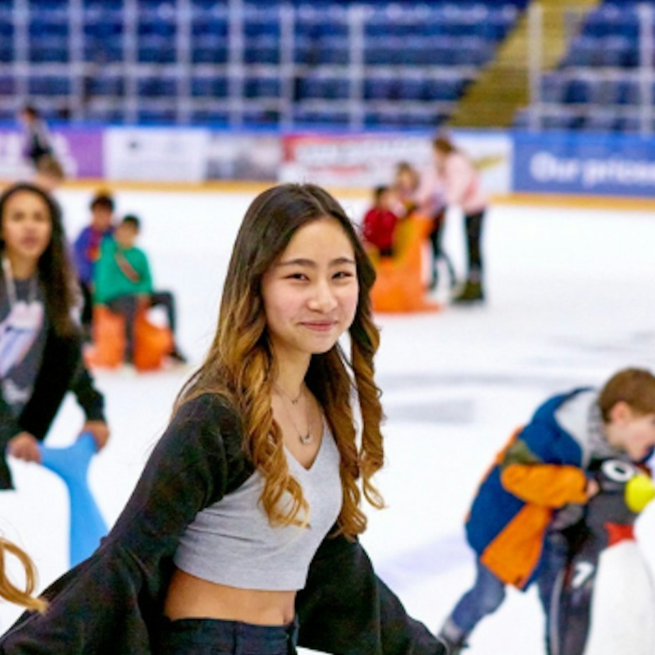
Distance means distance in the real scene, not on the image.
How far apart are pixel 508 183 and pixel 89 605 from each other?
19610 millimetres

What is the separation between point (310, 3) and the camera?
83.3 feet

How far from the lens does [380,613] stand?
8.17 feet

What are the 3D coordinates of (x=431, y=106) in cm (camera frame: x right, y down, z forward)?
(128, -273, 2288)

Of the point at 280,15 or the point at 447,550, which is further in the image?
the point at 280,15

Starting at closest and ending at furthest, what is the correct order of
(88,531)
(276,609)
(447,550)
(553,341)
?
(276,609) → (88,531) → (447,550) → (553,341)

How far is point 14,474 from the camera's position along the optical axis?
6833mm

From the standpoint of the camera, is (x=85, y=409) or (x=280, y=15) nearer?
(x=85, y=409)

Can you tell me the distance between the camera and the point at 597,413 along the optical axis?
13.5 ft

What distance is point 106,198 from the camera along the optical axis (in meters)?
9.80

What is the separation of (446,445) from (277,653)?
5193mm

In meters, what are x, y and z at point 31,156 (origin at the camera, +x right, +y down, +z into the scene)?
(-3.37, -1.94, 20.97)

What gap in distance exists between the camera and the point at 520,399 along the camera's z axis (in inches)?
341

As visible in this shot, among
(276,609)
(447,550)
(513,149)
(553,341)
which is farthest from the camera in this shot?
(513,149)

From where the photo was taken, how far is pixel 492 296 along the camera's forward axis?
42.5 ft

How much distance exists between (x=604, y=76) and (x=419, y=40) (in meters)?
2.95

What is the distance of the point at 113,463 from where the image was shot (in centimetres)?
700

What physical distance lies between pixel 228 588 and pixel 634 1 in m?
22.9

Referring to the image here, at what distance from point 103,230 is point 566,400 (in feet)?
19.8

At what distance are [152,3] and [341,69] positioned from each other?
4.05 m

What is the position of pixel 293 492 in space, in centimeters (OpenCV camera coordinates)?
(-4, 21, 231)

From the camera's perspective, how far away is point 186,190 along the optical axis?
2252cm

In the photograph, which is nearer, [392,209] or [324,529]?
[324,529]
